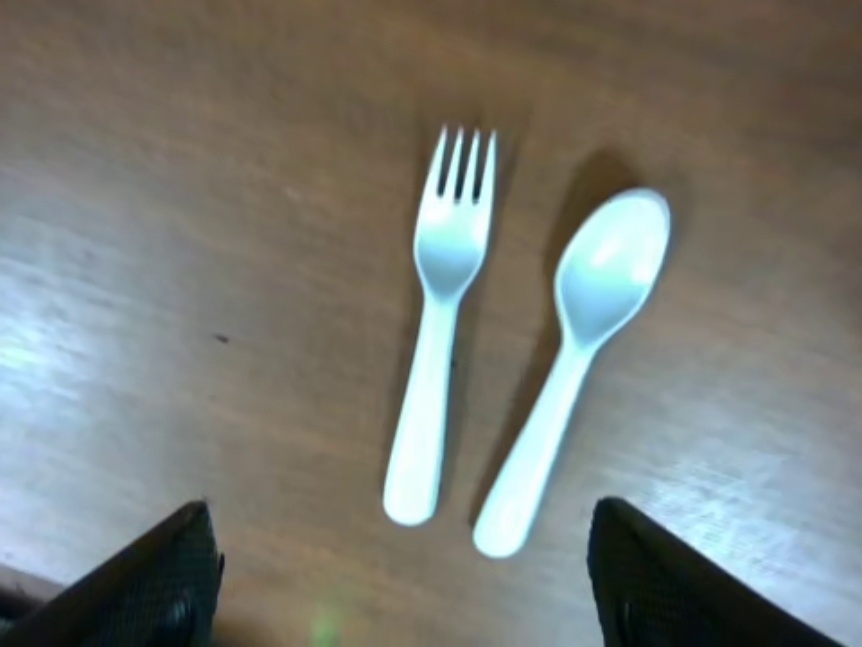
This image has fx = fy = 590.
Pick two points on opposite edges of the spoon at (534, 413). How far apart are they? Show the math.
Physical size: about 15.6 cm
Edge pixels: (474, 535), (648, 188)
Size in pixels = sqrt((648 - 474)^2 + (535 - 188)^2) = 388 px
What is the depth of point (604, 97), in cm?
19.2
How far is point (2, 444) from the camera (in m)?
0.26
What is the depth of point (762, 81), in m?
0.19
